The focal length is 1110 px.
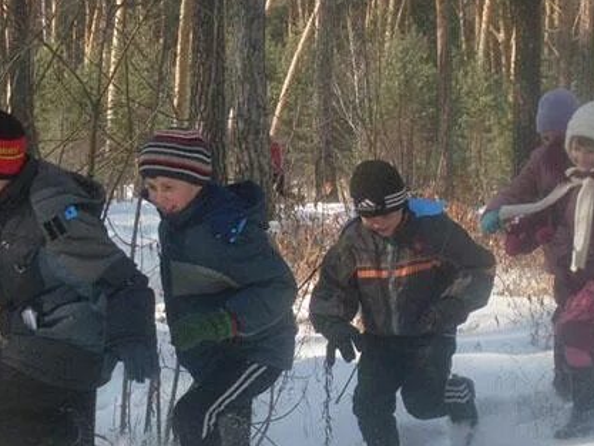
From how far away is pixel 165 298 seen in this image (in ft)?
13.2

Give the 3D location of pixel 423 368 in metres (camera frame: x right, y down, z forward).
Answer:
(0.54, 0.62, 4.73)

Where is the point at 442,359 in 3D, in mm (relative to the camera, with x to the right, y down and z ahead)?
(623, 586, 4748)

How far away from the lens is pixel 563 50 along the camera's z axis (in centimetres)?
2244

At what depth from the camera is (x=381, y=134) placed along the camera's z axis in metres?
11.3

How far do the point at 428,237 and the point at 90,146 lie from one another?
1.43 metres

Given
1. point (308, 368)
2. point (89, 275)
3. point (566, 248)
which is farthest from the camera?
point (308, 368)

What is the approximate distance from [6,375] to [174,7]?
161cm

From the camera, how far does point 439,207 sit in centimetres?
465

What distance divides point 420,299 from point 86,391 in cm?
151

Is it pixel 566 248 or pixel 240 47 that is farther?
pixel 240 47

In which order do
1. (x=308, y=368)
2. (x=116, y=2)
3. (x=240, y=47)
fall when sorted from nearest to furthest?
(x=116, y=2)
(x=308, y=368)
(x=240, y=47)

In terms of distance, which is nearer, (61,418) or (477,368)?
(61,418)

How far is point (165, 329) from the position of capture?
7463mm

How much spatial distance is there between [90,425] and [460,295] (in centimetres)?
159

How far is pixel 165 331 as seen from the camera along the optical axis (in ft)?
24.0

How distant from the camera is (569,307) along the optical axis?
203 inches

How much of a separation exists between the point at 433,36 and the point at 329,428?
39.6 metres

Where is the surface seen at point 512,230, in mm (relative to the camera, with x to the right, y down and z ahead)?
(1071, 36, 5535)

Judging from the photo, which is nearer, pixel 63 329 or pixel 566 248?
pixel 63 329

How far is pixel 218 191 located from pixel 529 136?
1036 cm

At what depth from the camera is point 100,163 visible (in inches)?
183

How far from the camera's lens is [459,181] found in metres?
20.5
